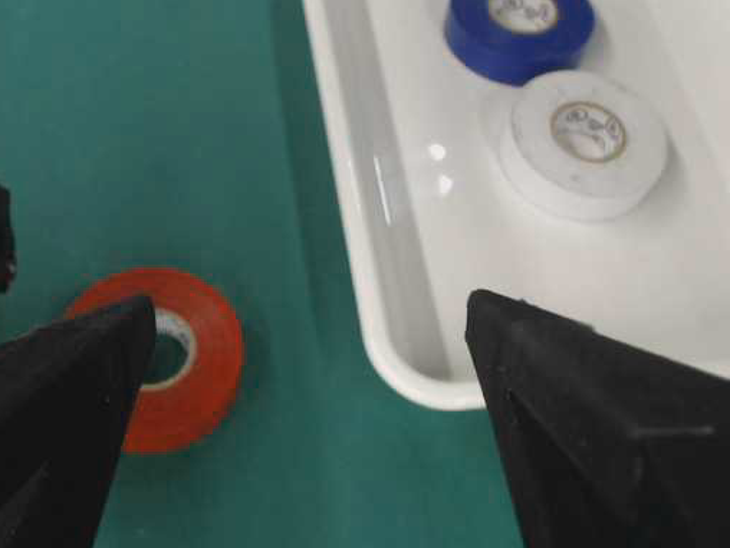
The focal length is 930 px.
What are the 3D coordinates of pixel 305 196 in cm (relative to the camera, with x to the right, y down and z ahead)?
(-2.8, -3.6, 43.6)

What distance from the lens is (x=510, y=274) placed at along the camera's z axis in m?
0.427

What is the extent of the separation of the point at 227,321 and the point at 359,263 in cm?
5.9

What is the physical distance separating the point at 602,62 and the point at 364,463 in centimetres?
26.1

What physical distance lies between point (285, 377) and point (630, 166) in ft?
0.623

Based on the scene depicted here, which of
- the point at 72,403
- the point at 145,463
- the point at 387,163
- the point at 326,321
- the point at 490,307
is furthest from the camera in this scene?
the point at 387,163

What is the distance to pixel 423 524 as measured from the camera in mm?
363

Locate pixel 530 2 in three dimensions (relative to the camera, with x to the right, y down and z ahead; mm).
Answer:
(87, -142, 494)

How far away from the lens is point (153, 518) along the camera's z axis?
13.80 inches

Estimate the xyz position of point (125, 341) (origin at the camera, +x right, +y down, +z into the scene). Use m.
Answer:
(-0.036, 0.010, 0.137)

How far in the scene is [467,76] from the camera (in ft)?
1.593

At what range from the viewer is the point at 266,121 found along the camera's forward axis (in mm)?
457

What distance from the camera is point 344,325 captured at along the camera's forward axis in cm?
40.4

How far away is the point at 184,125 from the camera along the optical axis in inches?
17.67

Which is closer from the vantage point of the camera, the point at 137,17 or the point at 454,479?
the point at 454,479

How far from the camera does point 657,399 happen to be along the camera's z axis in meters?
0.100

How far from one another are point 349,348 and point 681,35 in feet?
0.860

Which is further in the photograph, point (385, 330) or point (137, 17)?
point (137, 17)

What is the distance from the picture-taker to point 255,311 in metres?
0.402

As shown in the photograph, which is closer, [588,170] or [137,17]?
[588,170]

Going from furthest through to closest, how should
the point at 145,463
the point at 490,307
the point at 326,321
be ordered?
the point at 326,321 → the point at 145,463 → the point at 490,307

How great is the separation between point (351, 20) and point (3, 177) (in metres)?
0.196

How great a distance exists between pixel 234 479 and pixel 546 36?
27.2 cm
